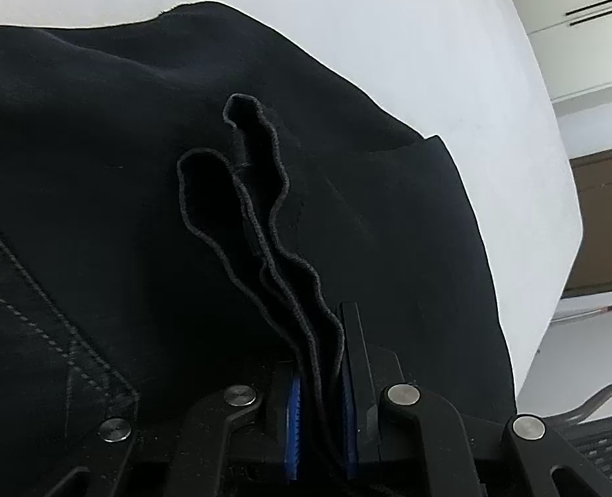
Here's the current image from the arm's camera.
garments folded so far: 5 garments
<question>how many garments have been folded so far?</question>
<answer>5 garments</answer>
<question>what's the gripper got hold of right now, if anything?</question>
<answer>It's pinching a folded edge of dark fabric between its jaws.</answer>
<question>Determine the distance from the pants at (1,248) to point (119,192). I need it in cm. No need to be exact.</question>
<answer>4 cm</answer>
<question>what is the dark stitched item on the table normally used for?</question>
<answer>Wearing as clothing</answer>
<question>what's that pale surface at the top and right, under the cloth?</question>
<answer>It looks like a white tabletop.</answer>
